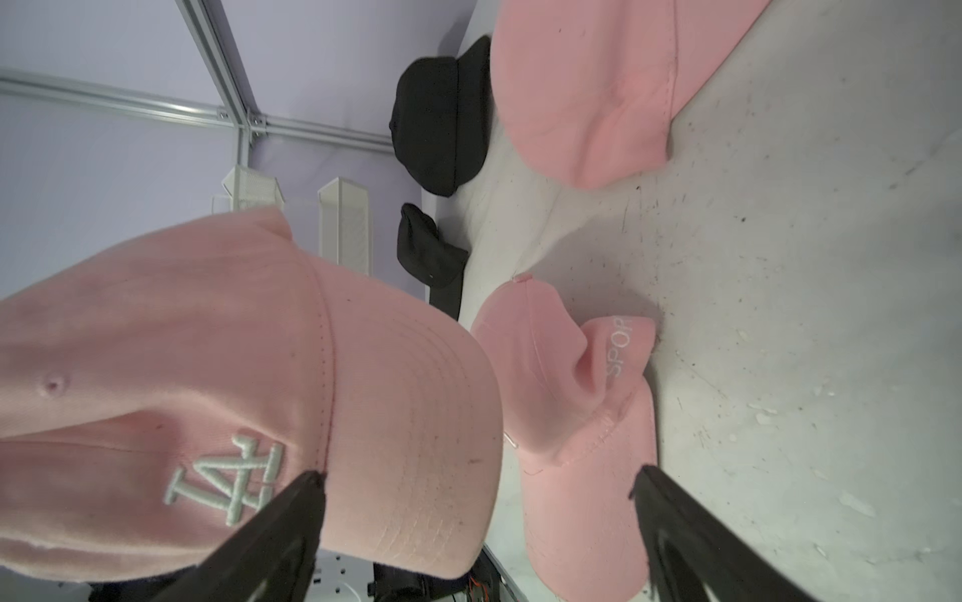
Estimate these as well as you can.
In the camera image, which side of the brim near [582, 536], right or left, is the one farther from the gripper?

right

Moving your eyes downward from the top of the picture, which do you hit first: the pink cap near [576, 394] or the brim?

the pink cap

